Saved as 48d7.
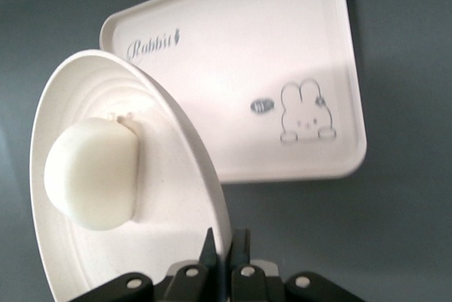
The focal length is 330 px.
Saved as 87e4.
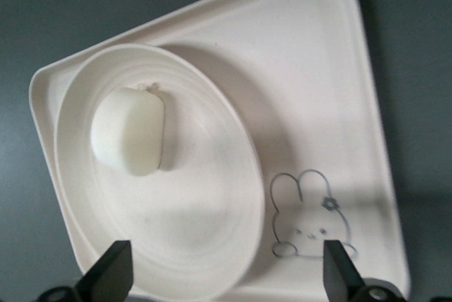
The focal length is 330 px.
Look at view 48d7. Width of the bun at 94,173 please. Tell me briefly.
It's about 50 mm across.
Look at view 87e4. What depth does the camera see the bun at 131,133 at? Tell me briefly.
About 236 mm.
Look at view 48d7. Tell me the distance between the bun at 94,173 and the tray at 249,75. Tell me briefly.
Estimated: 218 mm.
